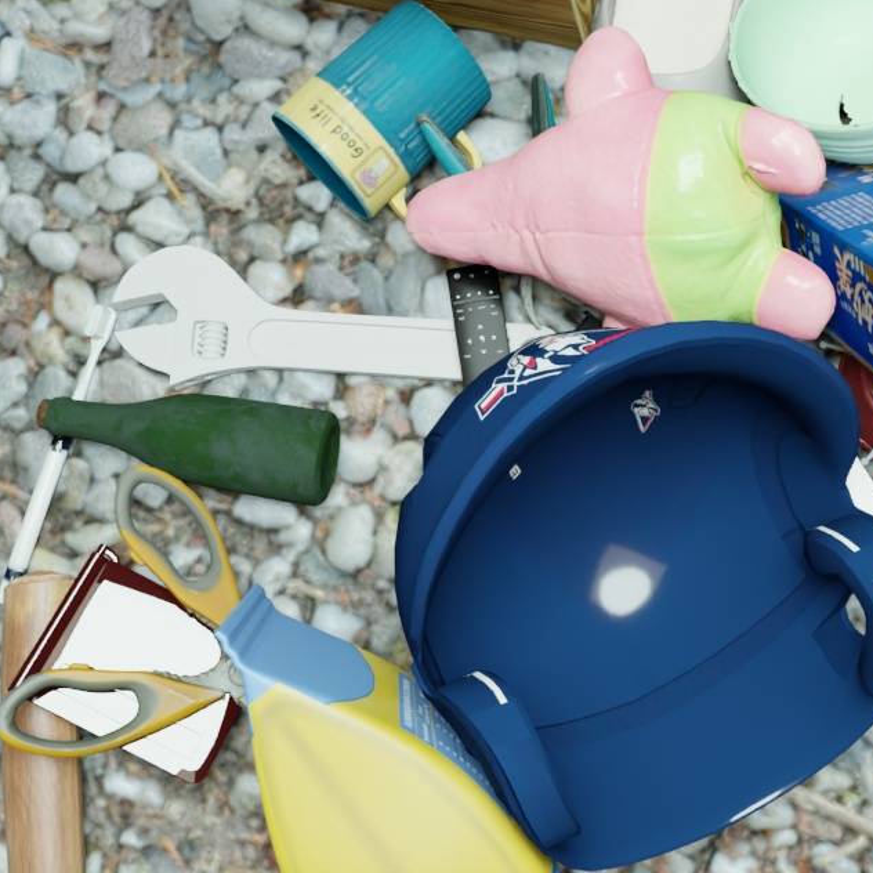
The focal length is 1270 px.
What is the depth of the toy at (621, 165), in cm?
66.3
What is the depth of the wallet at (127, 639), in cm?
70.3
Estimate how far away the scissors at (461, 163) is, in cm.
73.6
